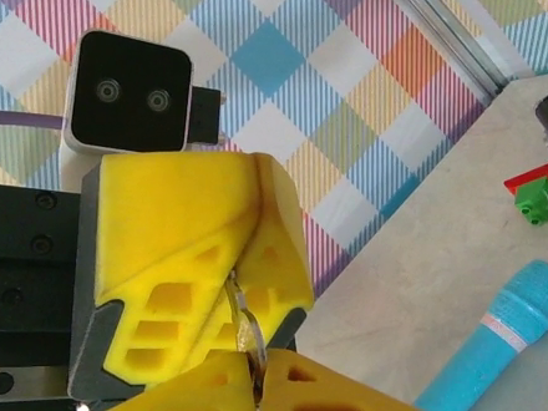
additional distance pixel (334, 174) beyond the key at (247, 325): 71 cm
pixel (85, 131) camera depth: 17 cm
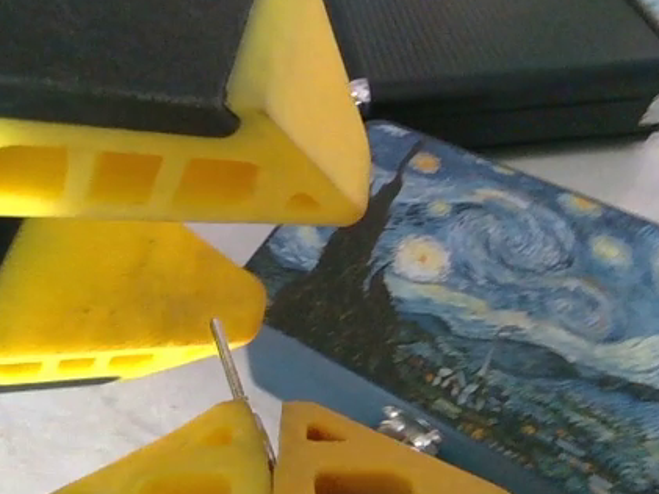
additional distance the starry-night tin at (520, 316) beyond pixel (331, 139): 16 cm
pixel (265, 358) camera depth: 27 cm
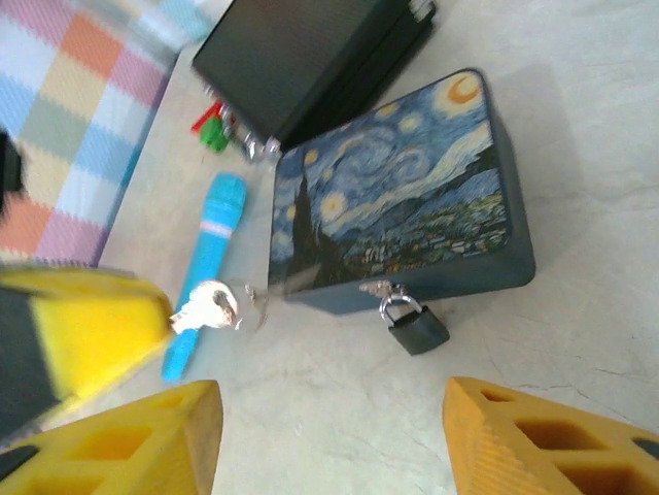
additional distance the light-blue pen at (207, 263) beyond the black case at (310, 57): 6 cm
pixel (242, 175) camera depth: 51 cm
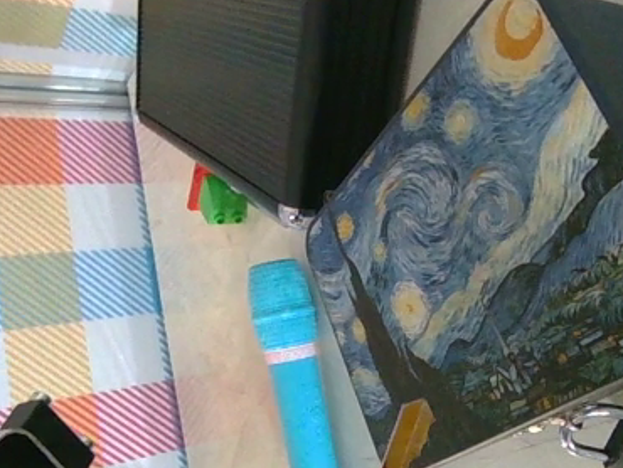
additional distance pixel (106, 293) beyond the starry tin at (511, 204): 63 cm
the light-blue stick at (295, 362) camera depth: 45 cm
